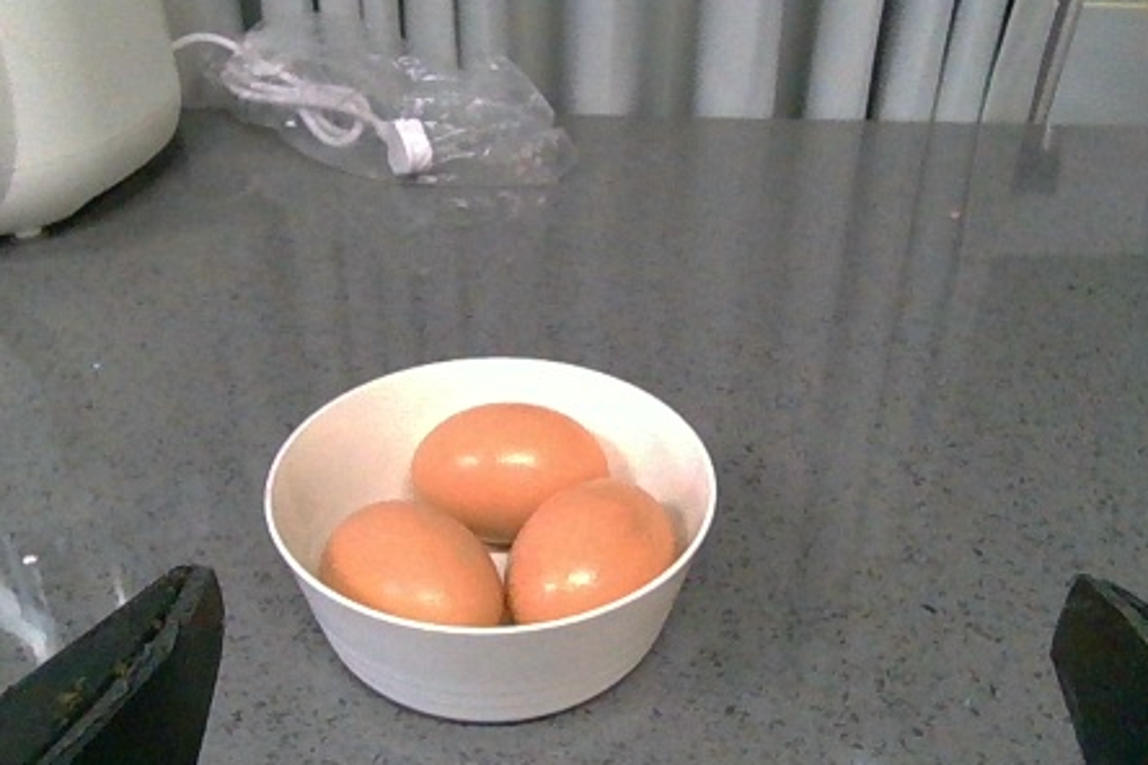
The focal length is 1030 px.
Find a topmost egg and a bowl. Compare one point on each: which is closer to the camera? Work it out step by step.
Topmost egg: at (495, 458), depth ~ 29.3 cm
Bowl: at (505, 673), depth ~ 23.9 cm
Comparison: 23.9 < 29.3
Answer: bowl
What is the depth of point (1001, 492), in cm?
34.9
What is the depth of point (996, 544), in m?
0.326
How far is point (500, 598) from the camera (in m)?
0.255
